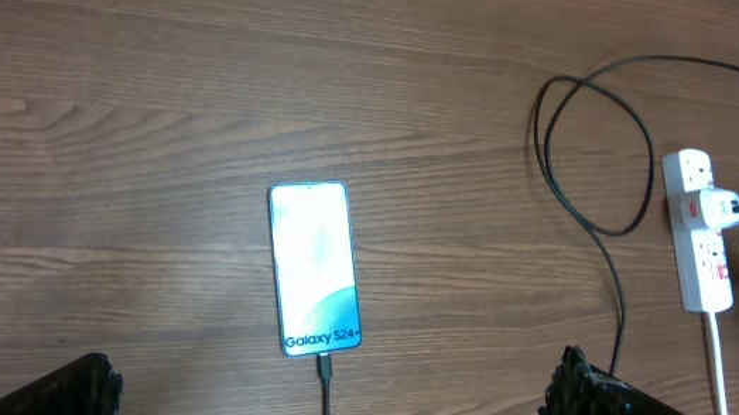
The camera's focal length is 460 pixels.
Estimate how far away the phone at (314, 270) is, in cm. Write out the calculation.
Physical span ≈ 15.7 cm
Edges: (306, 183), (322, 351)
Apparent span = √((322 − 306)² + (351 − 183)²) = 169 px
Distance = focal length × physical span ÷ apparent span = 460 × 15.7 ÷ 169 = 42.7 cm
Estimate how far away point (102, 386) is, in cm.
9.0
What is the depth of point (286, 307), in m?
0.416
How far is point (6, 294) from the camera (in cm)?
35.6
